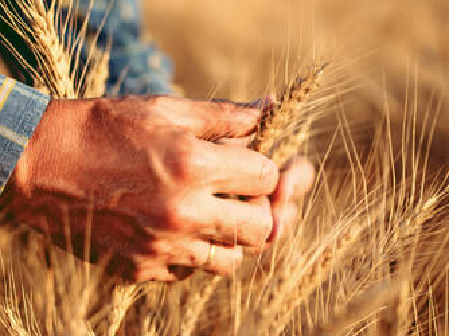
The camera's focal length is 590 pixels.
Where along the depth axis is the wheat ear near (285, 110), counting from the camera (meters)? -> 0.314 meters
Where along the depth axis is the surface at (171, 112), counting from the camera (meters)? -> 0.318 meters
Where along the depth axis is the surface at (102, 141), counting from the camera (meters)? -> 0.306 meters
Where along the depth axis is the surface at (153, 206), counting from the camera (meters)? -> 0.307 meters
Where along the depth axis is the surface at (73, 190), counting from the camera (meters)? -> 0.311 meters
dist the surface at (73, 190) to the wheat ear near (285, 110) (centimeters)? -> 12.0 centimeters
